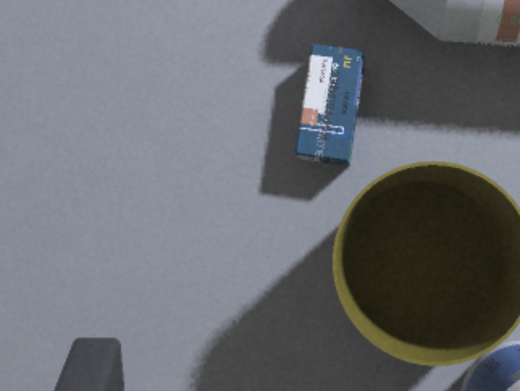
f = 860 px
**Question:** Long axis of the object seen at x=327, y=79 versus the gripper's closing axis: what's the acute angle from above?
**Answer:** 82 degrees

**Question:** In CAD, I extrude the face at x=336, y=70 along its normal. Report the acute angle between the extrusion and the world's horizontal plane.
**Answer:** 90 degrees

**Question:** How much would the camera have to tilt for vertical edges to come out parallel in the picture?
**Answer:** 82 degrees

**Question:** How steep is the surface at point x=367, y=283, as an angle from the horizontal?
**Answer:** 0 degrees

